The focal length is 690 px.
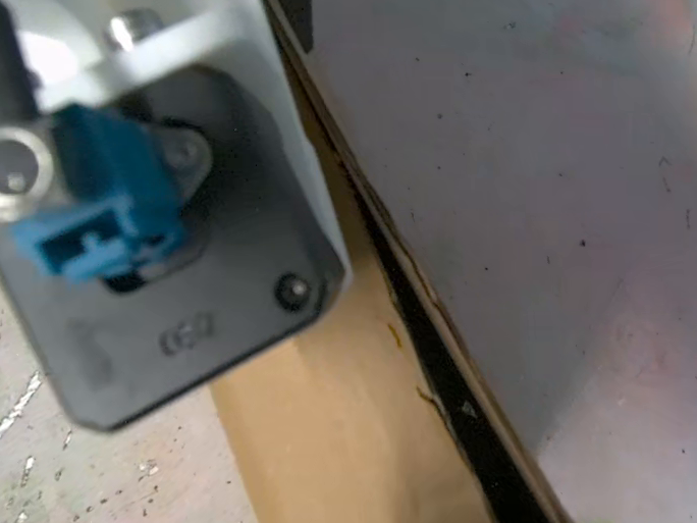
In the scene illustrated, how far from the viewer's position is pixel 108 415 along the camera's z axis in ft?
0.284

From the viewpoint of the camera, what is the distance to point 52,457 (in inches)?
13.26

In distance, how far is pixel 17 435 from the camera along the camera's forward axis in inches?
13.35

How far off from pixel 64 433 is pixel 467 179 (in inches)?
8.23

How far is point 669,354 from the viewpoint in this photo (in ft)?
1.084

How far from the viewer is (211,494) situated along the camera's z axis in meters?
0.330

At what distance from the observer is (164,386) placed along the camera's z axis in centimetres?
8.6

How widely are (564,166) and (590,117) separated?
0.102 feet

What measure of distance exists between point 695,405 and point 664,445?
0.025 meters

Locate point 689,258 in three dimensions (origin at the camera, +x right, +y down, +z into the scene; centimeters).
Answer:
(18.2, -0.1, 33.8)

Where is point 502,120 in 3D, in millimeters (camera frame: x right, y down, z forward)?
(84, -70, 354)

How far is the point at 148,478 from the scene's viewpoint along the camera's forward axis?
33.3cm

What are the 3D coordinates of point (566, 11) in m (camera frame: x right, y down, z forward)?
(0.124, -0.131, 0.363)

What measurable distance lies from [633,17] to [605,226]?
0.118 m

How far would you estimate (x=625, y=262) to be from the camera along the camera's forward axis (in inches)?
13.33

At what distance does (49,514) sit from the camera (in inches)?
13.11

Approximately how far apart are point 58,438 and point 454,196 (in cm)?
20.2
